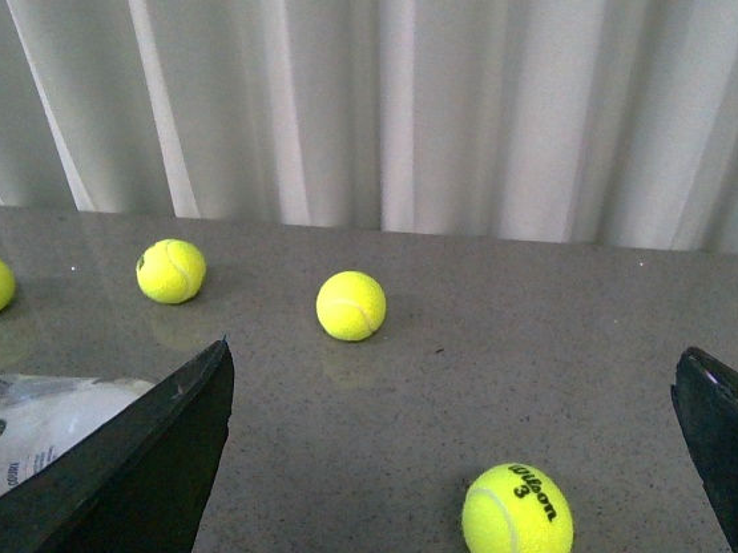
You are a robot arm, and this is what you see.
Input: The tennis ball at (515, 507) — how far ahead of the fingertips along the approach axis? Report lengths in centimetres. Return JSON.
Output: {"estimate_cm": 11.6}
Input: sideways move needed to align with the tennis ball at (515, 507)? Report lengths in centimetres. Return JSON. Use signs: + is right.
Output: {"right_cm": 5.9}
